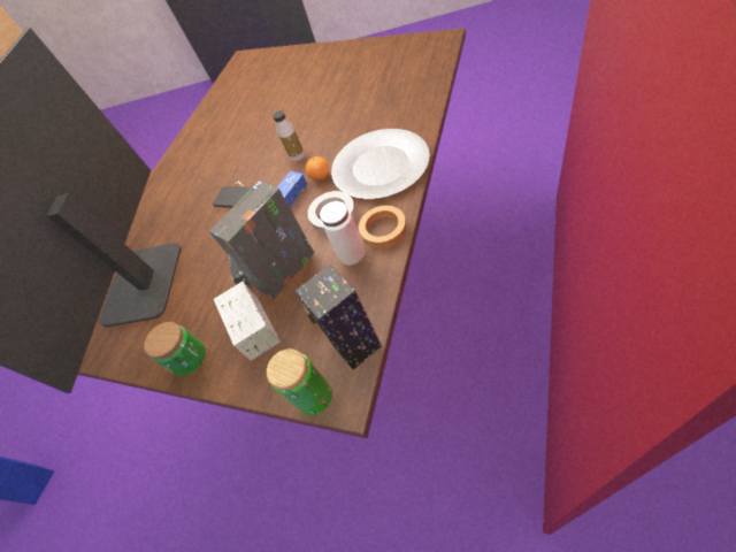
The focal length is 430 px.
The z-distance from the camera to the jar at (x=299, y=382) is 66.6 cm.
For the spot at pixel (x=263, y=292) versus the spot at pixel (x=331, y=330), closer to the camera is the spot at pixel (x=331, y=330).
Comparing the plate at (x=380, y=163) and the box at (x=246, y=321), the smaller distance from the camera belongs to the box.
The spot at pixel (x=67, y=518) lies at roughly 158.1 cm from the camera.
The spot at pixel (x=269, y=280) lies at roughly 90.1 cm from the camera.
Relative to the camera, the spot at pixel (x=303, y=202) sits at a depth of 108.8 cm.
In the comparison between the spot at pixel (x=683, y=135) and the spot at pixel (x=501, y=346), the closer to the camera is the spot at pixel (x=683, y=135).
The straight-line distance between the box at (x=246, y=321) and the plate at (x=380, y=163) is 52.9 cm.
